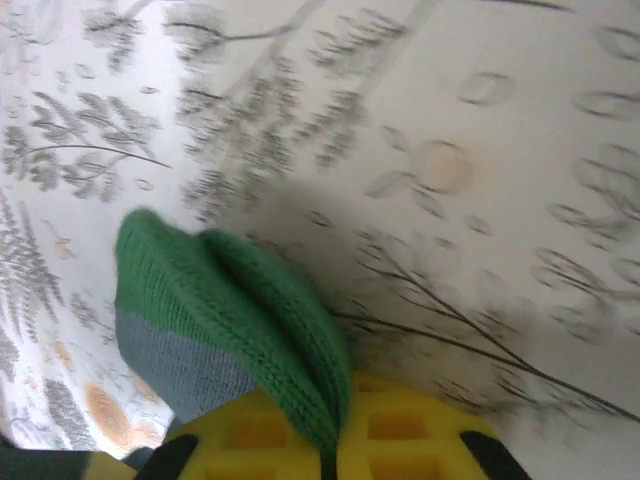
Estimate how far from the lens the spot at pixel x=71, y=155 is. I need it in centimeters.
13.2 cm.
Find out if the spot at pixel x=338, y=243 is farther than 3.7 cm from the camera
Yes.
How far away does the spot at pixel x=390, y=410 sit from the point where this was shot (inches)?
2.8 in.
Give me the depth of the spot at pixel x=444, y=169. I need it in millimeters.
66 mm.
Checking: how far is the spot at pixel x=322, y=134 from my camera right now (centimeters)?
7.7 cm.
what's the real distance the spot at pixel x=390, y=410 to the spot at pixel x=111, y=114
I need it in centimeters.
10.9 cm.
